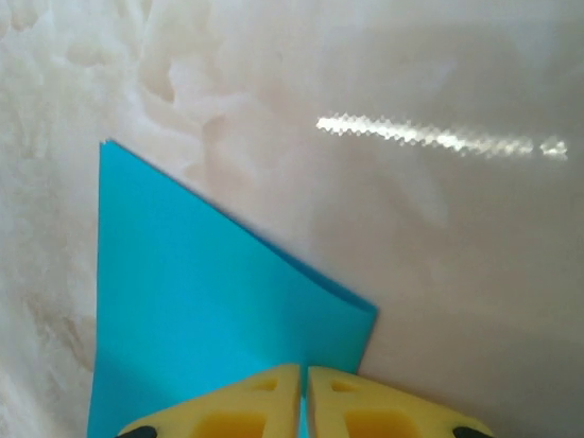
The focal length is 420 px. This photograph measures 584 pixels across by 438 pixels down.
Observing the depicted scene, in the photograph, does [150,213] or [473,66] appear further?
[150,213]

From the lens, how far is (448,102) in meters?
0.062

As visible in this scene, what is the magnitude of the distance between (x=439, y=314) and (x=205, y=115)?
0.064 meters

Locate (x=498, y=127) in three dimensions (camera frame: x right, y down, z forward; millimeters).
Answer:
(29, -13, 58)

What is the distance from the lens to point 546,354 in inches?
2.37

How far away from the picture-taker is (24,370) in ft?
0.714

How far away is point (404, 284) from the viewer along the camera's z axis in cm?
7.2

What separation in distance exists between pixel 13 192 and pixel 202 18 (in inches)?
5.21

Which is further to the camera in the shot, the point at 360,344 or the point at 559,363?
the point at 360,344

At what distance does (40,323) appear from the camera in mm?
188

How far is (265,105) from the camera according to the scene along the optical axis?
8.3 centimetres

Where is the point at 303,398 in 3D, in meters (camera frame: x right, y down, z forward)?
(0.002, 0.039, 0.090)

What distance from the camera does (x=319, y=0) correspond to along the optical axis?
71mm

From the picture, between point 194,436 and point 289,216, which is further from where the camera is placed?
point 289,216

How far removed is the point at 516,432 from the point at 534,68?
5.6cm

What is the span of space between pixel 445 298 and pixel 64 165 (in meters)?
0.129

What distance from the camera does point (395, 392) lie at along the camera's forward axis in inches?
2.88
